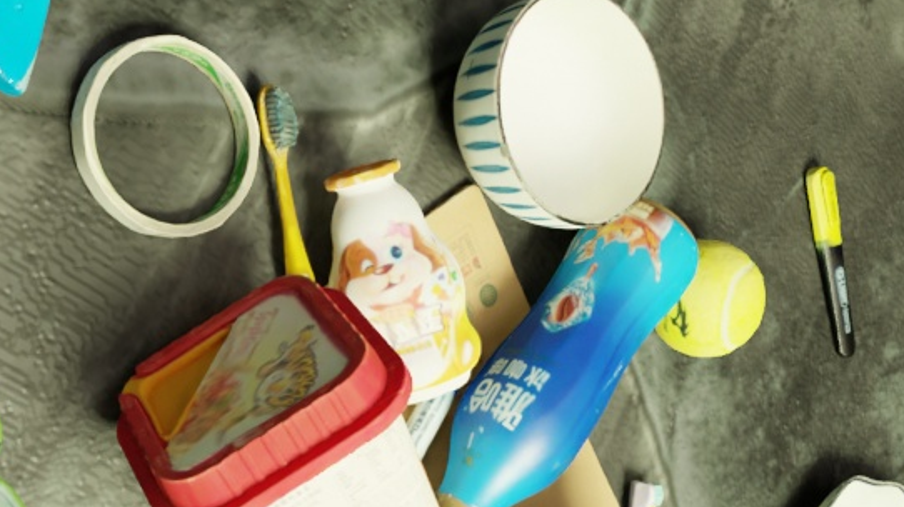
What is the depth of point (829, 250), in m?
0.96
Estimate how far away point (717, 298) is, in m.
0.82
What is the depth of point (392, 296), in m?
0.67
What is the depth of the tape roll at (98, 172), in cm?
66.5
